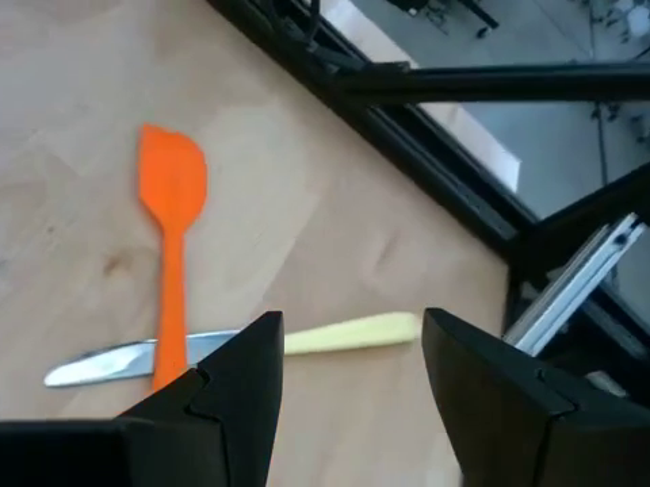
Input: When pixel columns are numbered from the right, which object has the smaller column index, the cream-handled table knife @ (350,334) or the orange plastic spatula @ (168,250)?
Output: the cream-handled table knife
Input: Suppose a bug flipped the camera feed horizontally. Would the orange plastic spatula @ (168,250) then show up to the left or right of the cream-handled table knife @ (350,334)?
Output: right
